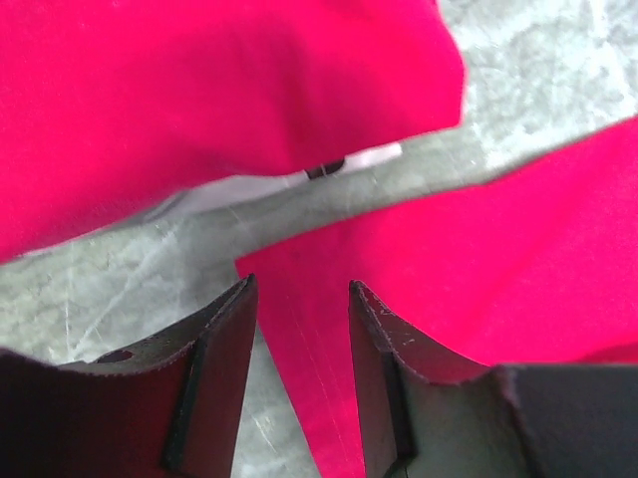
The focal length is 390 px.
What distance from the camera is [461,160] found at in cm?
16.6

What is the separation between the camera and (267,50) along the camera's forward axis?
10.1cm

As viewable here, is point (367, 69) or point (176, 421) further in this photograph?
point (367, 69)

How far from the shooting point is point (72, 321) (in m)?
0.155

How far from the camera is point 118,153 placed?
9.5cm

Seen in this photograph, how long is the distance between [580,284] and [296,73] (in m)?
0.172

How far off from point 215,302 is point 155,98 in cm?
5.7

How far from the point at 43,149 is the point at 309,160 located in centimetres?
6.9

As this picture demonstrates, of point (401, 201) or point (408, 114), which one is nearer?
point (408, 114)

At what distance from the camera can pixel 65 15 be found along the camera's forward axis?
0.283 ft

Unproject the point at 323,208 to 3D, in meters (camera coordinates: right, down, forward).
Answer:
(0.002, -0.014, 0.161)

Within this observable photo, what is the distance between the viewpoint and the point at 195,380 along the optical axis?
3.08 inches

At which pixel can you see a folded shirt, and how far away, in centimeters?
[199, 90], 9.7 centimeters

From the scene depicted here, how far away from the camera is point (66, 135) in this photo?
0.091 meters

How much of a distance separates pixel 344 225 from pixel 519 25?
109mm

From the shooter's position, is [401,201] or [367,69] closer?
[367,69]

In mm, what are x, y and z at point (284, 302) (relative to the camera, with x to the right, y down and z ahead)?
(-14, 26, 167)

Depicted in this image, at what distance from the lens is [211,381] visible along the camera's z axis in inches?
3.52
